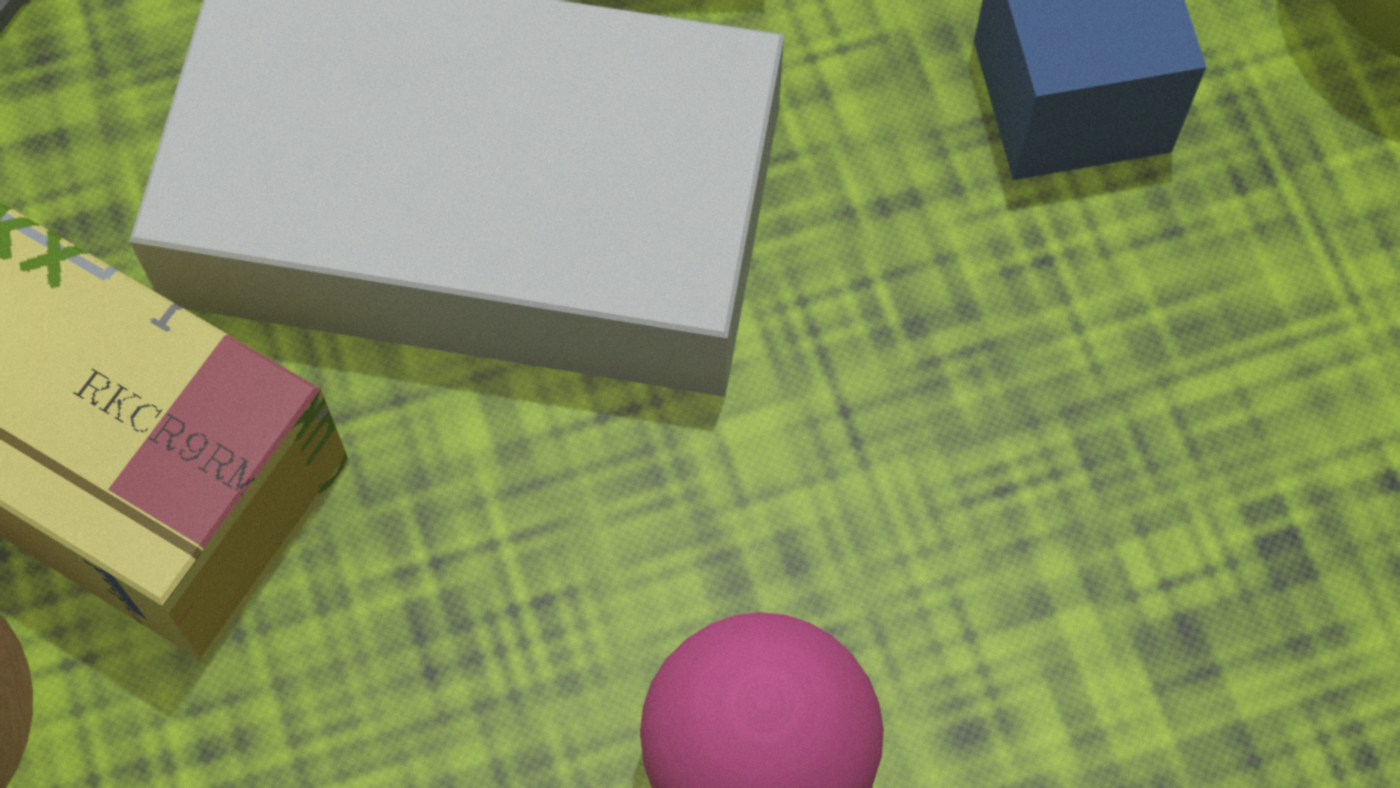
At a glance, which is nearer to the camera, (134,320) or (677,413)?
(134,320)

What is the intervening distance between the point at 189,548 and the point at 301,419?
0.03 m

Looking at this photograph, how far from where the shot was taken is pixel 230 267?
1.331 ft

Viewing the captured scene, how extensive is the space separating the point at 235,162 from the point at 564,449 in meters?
0.08

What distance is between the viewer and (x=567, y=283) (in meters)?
0.40

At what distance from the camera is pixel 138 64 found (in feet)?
1.48

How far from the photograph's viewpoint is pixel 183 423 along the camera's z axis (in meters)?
0.38

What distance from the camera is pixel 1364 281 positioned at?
431 millimetres

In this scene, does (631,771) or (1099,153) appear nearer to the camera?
(631,771)

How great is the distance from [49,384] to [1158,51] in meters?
0.21

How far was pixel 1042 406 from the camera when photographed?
42.1 cm

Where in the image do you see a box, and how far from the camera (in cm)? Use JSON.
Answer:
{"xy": [470, 179], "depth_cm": 40.7}

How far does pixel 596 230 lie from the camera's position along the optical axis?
1.323 feet

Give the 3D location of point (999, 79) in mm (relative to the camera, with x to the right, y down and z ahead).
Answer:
(58, -61, 436)

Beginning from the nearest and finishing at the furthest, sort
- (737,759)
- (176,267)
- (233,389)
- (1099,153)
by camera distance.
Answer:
(737,759), (233,389), (176,267), (1099,153)

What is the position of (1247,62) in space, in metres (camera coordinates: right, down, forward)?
(0.110, -0.067, 0.450)

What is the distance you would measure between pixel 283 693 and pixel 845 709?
0.10 metres

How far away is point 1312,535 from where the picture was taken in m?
0.41
